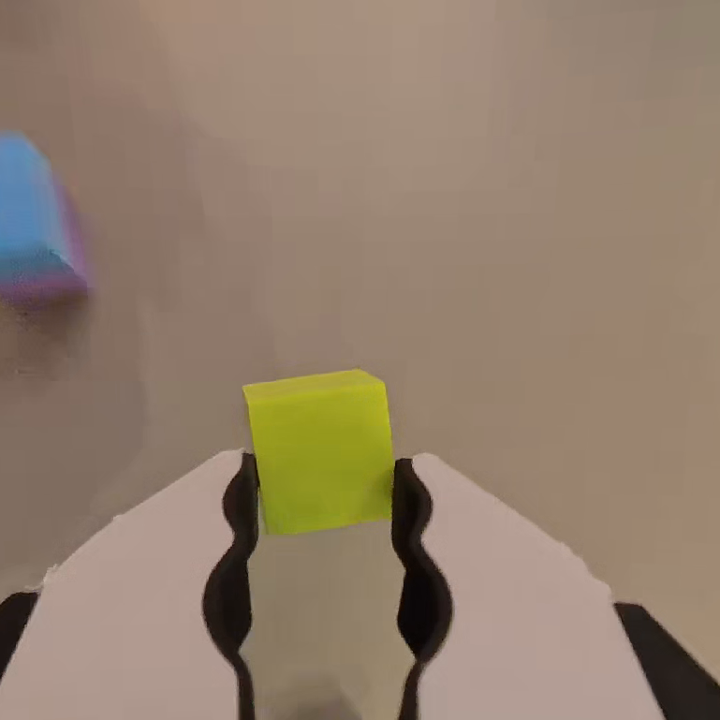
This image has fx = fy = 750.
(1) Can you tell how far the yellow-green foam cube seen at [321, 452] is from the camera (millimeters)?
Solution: Approximately 134 millimeters.
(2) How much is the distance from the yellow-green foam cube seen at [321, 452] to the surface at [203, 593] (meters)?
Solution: Approximately 0.049 meters.
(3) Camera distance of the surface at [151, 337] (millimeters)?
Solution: Approximately 233 millimeters.
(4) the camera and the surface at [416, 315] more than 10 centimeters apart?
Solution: Yep.
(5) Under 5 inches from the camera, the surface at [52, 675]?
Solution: Yep.
